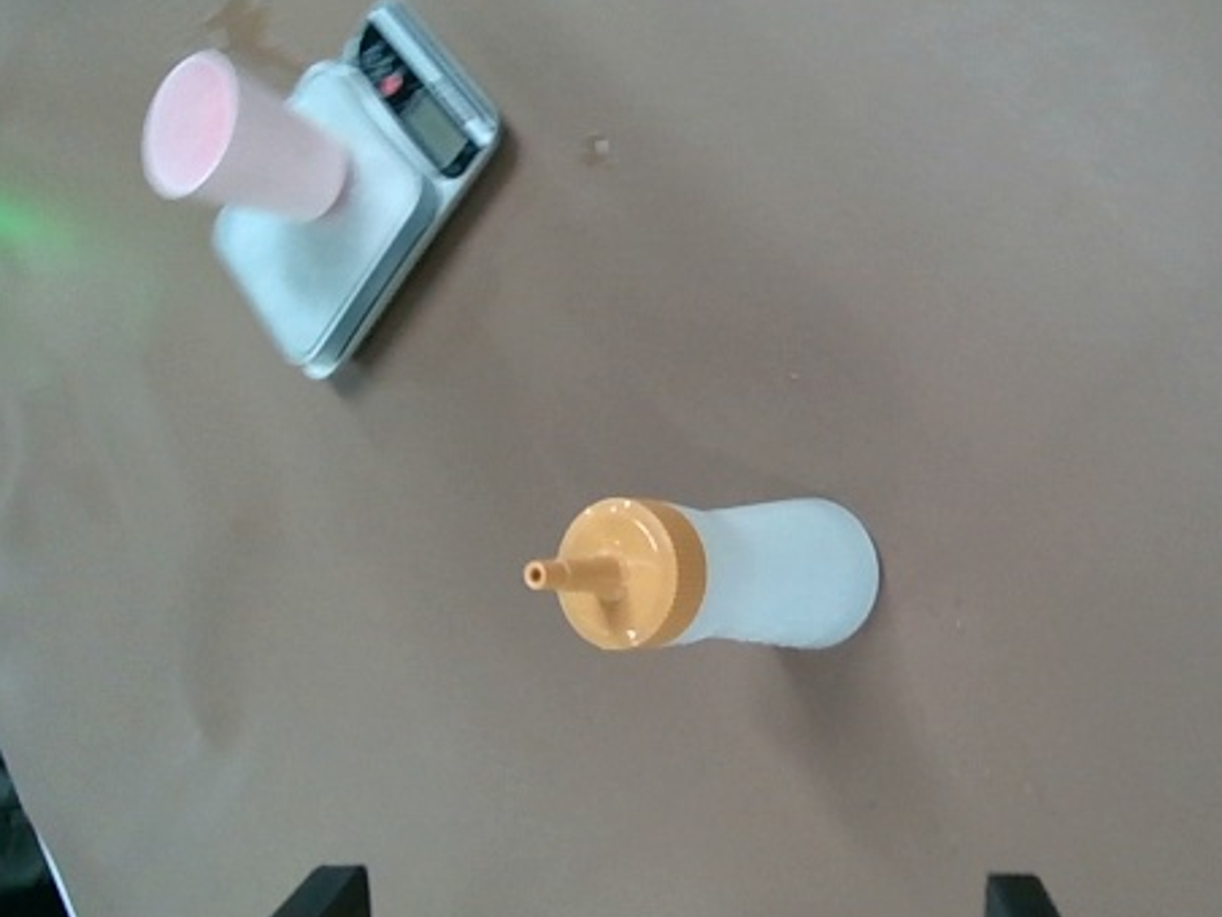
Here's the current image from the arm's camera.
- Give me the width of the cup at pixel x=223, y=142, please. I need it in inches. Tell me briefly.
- 2.8 inches, roughly.
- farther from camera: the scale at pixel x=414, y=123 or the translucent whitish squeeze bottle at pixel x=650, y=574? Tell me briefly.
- The scale, I'd say.
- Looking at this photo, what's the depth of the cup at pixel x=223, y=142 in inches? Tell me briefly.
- Roughly 21.4 inches.
